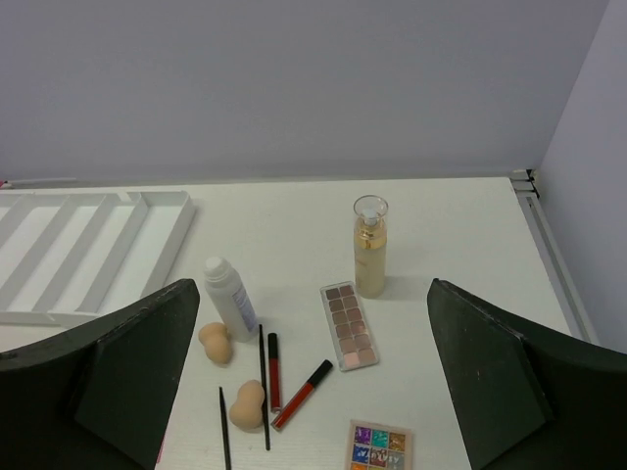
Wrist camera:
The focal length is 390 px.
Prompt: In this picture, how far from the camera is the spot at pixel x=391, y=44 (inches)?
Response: 22.7 inches

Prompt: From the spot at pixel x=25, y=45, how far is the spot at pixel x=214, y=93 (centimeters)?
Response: 31.0 centimeters

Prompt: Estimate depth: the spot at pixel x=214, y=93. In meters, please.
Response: 0.666 meters

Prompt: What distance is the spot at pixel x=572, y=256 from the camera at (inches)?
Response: 23.0 inches

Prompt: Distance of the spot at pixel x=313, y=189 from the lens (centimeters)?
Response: 73.1 centimeters

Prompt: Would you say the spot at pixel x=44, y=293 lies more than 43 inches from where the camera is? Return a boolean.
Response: false

